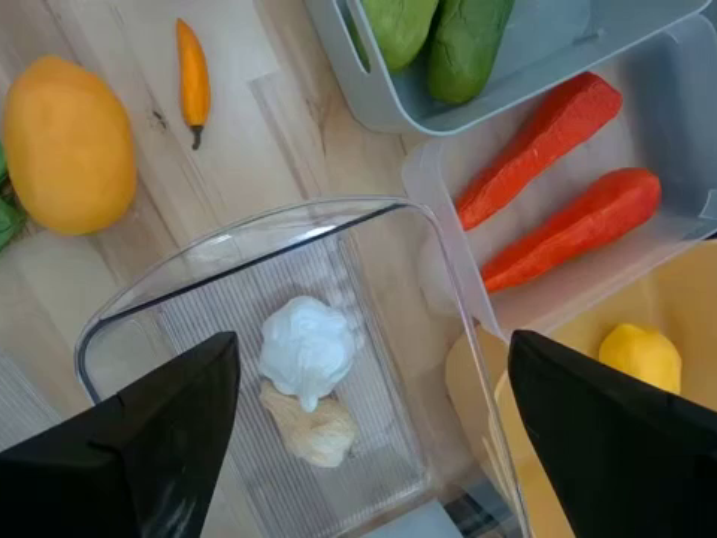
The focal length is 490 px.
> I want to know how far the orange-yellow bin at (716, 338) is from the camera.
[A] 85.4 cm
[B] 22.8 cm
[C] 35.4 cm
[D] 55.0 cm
C
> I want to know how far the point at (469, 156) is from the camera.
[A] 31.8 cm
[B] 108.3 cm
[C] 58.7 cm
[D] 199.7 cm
A
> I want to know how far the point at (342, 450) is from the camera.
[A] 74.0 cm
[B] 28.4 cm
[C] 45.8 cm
B
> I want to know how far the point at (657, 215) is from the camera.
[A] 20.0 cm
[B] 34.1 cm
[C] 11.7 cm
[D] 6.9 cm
B
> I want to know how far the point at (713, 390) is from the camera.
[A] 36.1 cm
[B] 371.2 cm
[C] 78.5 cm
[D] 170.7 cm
A
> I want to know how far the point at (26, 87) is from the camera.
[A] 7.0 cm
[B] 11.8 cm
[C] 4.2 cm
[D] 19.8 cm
D
